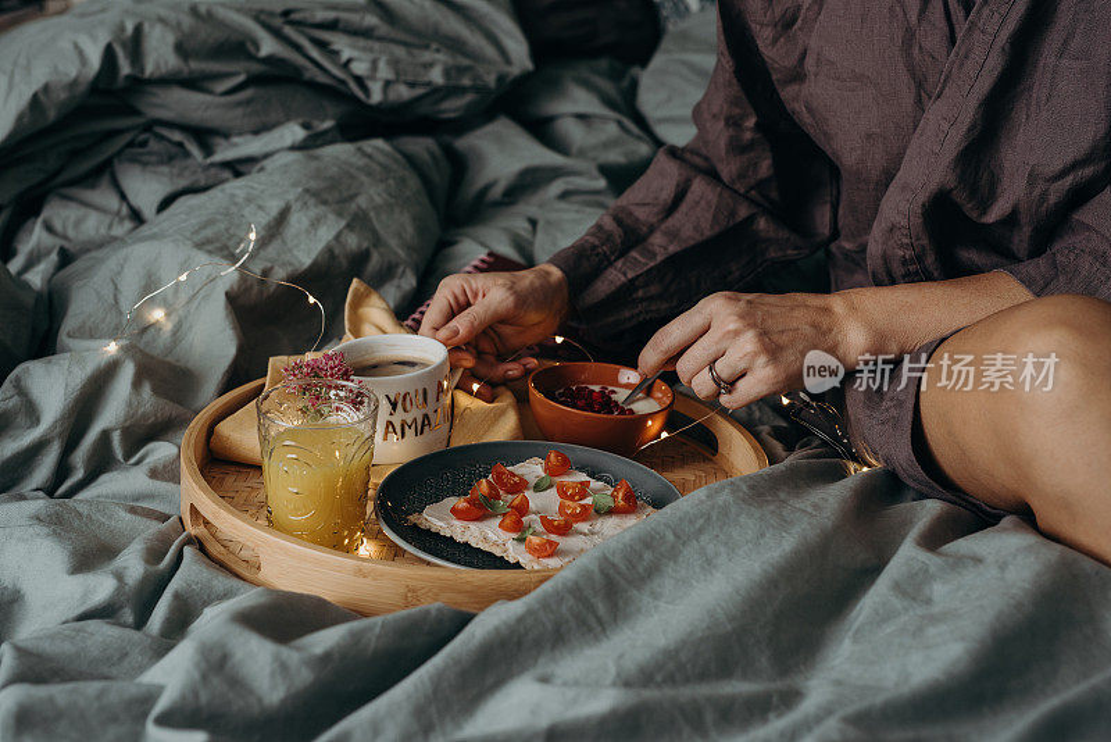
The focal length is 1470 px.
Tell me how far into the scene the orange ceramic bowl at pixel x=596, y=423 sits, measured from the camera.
It's about 106.6 centimeters away.
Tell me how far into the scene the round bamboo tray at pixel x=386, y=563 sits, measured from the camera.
It's about 89.0 centimeters away.
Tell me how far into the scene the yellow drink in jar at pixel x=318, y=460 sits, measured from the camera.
It's about 93.0 centimeters away.
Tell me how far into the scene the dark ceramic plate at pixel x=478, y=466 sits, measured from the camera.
It's about 104.6 centimeters away.
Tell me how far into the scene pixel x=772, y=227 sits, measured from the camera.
It's about 126.0 centimeters away.
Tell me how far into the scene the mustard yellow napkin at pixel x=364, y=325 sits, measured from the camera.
It's about 115.1 centimeters away.
